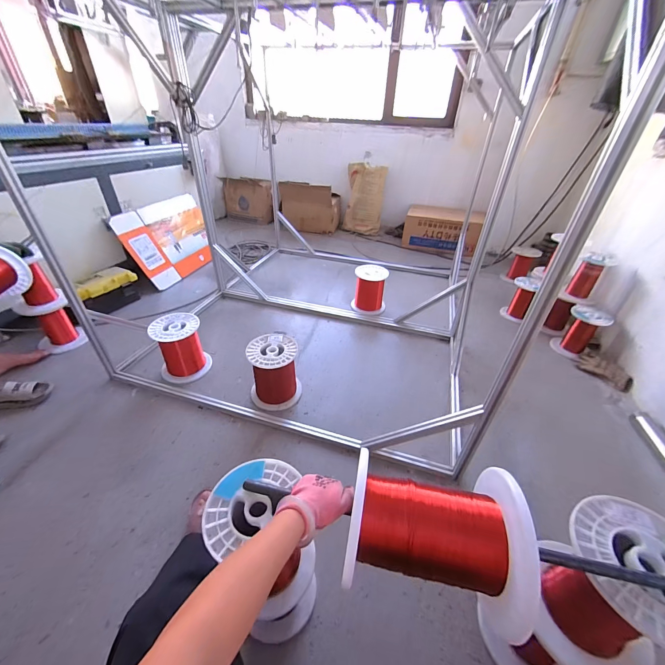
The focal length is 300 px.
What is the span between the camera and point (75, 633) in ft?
2.26

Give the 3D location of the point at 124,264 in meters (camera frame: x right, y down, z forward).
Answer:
(-1.260, -0.412, 1.827)

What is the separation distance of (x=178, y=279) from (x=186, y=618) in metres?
2.08

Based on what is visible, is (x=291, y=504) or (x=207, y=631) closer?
(x=207, y=631)

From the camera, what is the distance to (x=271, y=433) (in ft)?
3.65

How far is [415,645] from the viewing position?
681 mm

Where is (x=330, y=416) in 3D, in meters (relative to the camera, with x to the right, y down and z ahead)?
(-0.008, 0.336, 1.215)

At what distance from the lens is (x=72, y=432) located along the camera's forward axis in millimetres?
1104

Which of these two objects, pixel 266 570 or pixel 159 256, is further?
pixel 159 256

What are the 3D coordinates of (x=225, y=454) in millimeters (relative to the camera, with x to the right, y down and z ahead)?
(-365, 416, 1028)

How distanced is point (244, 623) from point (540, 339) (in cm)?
188.0

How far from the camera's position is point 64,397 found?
1202 mm

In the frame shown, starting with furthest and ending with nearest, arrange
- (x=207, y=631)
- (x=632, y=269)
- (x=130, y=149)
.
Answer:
(x=130, y=149)
(x=632, y=269)
(x=207, y=631)

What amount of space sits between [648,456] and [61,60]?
326.4cm

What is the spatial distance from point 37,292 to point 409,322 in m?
1.75

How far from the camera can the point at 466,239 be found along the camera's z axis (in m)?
2.02

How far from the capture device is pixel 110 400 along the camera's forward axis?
1216 millimetres

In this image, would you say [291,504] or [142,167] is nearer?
[291,504]

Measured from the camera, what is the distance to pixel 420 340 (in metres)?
1.59

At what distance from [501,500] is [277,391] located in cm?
88.6

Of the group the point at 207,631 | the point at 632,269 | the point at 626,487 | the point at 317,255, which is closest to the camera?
the point at 207,631

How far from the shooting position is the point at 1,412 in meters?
1.11

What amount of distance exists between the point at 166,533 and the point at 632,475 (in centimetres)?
152.0
